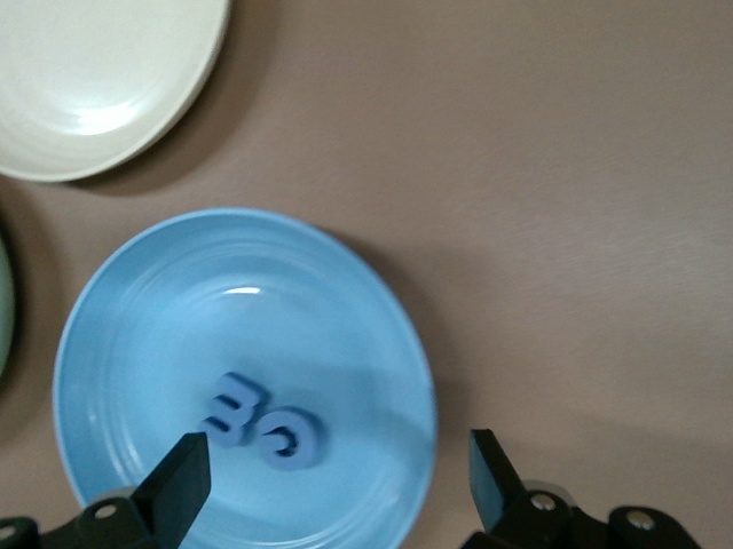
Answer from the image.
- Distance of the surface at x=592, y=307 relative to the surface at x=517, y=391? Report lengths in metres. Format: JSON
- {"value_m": 0.053}
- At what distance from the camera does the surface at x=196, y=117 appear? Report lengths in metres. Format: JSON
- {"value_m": 0.242}
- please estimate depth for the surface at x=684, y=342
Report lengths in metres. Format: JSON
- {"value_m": 0.198}
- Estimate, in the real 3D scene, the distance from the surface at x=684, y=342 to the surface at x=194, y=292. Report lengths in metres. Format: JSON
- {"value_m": 0.239}
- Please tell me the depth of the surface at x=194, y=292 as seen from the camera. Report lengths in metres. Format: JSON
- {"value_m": 0.236}
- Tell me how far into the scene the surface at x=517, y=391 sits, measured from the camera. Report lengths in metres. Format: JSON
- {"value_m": 0.213}
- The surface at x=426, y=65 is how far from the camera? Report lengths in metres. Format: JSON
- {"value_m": 0.217}
